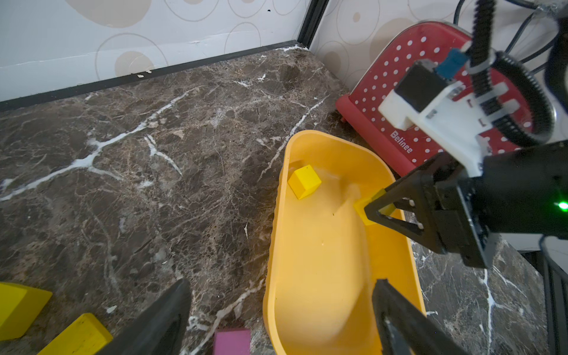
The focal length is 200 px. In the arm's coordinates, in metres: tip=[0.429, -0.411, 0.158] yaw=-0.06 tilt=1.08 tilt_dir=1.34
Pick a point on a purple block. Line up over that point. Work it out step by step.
Purple block: pixel (231, 340)
Spot straight below the gripper: (239, 305)
Offset right in the picture ≈ -0.006 m
Offset up in the picture ≈ -0.025 m
Picture right, in the arm's axes = (cos(yaw), sin(yaw)) = (cos(-0.06), sin(-0.06)) = (0.998, -0.060)
Picture up, in the arm's axes = (-sin(yaw), cos(yaw)) = (0.060, 0.998)
Move = offset right × picture right + offset up × picture up = -0.006 × (0.998, -0.060) + (-0.025) × (0.060, 0.998) = (-0.007, -0.025) m
Target = tip + move = (0.429, -0.411) + (-0.007, -0.025) = (0.422, -0.436) m
Distance to move = √((-0.007)² + (-0.025)²) = 0.026 m
Lined up to begin with (within 0.02 m)? 0.026 ≥ 0.02, so no
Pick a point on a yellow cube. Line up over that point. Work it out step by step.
Yellow cube: pixel (304, 181)
Spot straight below the gripper: (239, 305)
Offset right in the picture ≈ 0.068 m
Offset up in the picture ≈ 0.133 m
Picture right, in the arm's axes = (cos(yaw), sin(yaw)) = (cos(-0.06), sin(-0.06)) = (0.998, -0.060)
Picture up, in the arm's axes = (-sin(yaw), cos(yaw)) = (0.060, 0.998)
Move = offset right × picture right + offset up × picture up = 0.068 × (0.998, -0.060) + 0.133 × (0.060, 0.998) = (0.076, 0.129) m
Target = tip + move = (0.429, -0.411) + (0.076, 0.129) = (0.505, -0.282) m
Distance to move = √(0.076² + 0.129²) = 0.150 m
Lined up to begin with (within 0.02 m)? 0.150 ≥ 0.02, so no
